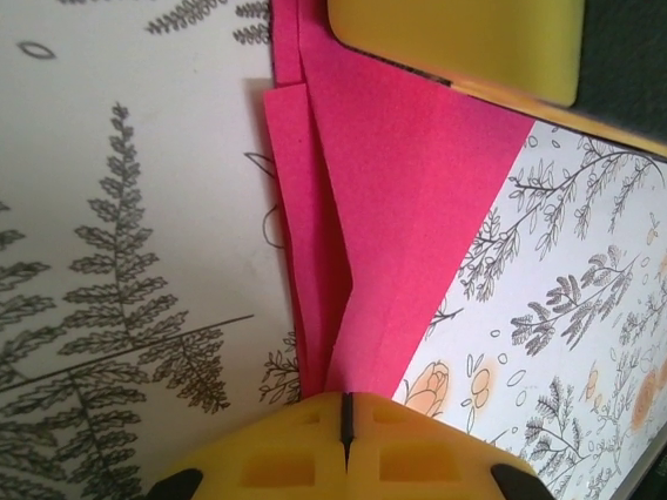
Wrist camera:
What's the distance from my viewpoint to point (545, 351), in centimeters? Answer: 16.0
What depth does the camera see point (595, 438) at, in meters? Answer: 0.224
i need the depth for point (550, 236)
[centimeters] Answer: 14.4
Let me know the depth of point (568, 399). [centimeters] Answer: 18.7
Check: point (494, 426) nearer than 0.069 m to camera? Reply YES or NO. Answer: NO.
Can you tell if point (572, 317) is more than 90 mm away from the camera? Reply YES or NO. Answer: YES.
